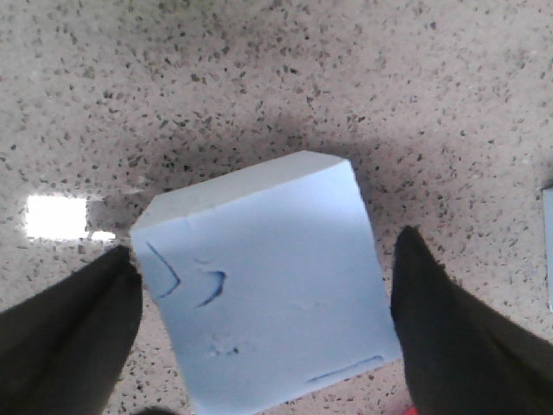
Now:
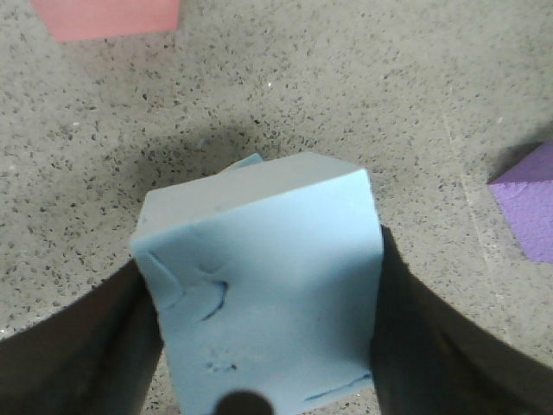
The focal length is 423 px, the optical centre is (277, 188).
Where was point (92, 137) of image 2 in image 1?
[542, 76]
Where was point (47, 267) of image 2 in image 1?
[440, 197]
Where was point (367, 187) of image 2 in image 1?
moved
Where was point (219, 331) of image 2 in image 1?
moved
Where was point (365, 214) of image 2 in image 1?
moved
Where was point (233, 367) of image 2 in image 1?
moved
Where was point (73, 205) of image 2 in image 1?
[491, 141]
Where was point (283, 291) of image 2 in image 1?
moved
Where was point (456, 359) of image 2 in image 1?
on the gripper
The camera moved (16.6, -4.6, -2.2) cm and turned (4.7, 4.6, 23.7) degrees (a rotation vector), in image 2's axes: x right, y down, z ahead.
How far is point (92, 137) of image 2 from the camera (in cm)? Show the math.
Same point in image 1: (542, 76)
Lens distortion: small
Without the rotation = (542, 76) rotated by (-4.7, -4.6, -23.7) degrees = (437, 32)
Disparity in x = 437 - 92 = 345 px
Pixels from centre = 437 - 277 = 160 px
Depth = (focal length · move right - pixels from centre · move ahead) / disparity = (423 · 16.6 - 160 · (-2.2)) / 345 = (7021.8 - (-352)) / 345 = 7373.8 / 345 = 21.4 cm
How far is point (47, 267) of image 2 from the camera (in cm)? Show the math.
Same point in image 1: (440, 197)
Lens distortion: small
Without the rotation = (440, 197) rotated by (-4.7, -4.6, -23.7) degrees = (400, 172)
Disparity in x = 400 - 47 = 353 px
Pixels from centre = 400 - 277 = 123 px
Depth = (focal length · move right - pixels from centre · move ahead) / disparity = (423 · 16.6 - 123 · (-2.2)) / 353 = (7021.8 - (-270.6)) / 353 = 7292.4 / 353 = 20.7 cm
